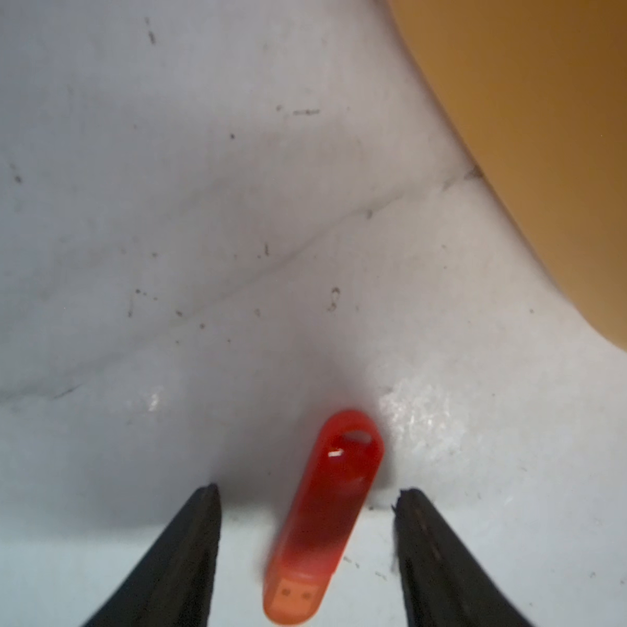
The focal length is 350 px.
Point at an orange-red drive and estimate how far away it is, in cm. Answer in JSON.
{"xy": [347, 453], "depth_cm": 9.0}
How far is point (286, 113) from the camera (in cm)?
7.5
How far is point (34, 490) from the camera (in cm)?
9.0
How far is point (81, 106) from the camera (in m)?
0.071
